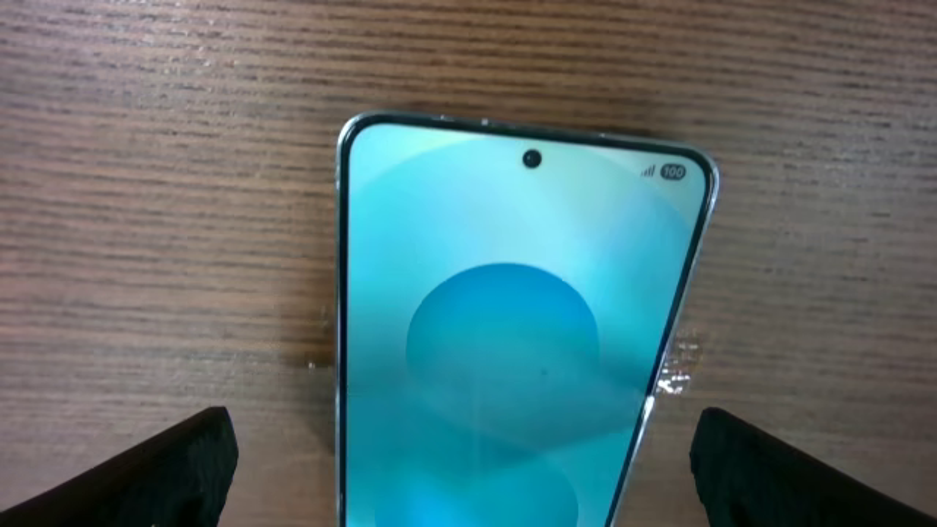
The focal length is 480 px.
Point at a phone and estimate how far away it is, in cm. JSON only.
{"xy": [521, 229], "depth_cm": 9.2}
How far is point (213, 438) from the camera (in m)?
0.087
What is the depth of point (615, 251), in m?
0.093
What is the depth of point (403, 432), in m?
0.109
